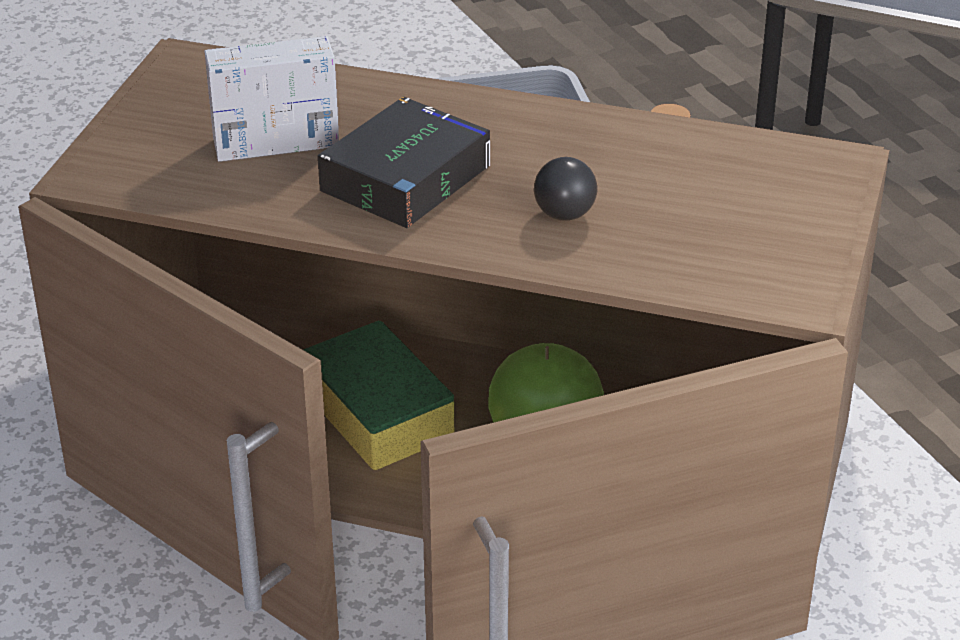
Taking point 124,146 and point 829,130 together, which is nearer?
point 124,146

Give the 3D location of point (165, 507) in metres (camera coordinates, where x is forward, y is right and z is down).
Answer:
(1.291, -0.210, 0.125)

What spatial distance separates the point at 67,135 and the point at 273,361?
2.276 feet

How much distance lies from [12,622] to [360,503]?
246 millimetres

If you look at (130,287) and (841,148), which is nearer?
(130,287)

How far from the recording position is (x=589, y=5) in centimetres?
374.3

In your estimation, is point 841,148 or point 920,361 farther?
point 920,361

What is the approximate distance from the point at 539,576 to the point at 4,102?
34.42 inches

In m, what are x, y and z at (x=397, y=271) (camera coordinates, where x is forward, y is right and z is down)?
(1.459, -0.062, -0.037)

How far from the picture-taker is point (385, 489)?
135.1 cm

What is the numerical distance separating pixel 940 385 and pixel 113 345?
1.84 m

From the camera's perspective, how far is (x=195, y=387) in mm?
1187

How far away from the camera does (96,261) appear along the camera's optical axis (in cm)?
119.4

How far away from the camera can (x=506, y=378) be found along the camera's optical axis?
1.35 m

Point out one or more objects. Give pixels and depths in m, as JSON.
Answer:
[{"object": "sponge", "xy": [381, 394], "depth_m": 1.370}, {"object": "box", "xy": [272, 98], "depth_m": 1.246}]

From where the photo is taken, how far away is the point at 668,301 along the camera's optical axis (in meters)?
1.15

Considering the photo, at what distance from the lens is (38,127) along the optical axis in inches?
68.55

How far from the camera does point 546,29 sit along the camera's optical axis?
3.67 m
